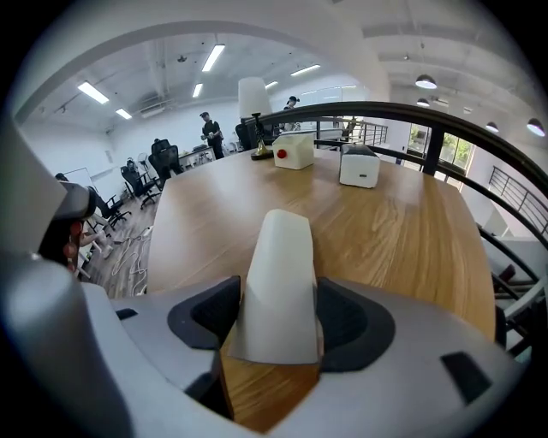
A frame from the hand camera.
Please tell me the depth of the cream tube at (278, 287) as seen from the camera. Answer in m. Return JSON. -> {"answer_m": 0.094}
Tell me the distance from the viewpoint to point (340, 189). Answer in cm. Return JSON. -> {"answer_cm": 27.8}
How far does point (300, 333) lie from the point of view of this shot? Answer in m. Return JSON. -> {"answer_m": 0.071}
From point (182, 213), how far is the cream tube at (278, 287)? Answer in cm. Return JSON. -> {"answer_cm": 31.2}
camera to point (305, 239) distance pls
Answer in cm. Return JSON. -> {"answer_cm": 14.9}
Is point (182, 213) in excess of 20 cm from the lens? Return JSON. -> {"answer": true}
